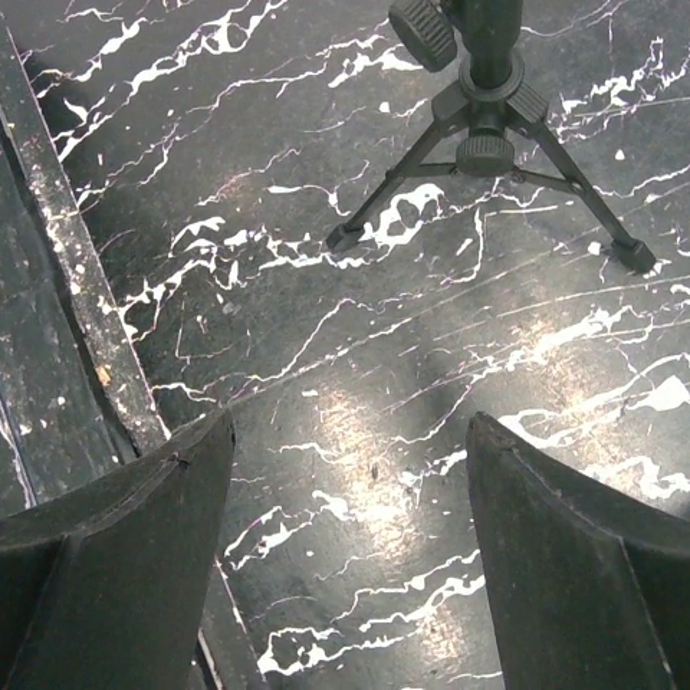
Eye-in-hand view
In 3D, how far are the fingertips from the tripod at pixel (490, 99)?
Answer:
Around 15.7cm to the tripod at pixel (490, 99).
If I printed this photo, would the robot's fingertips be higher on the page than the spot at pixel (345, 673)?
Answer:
Yes.
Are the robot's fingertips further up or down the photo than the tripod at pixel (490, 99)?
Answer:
In the photo, the robot's fingertips appear further down.
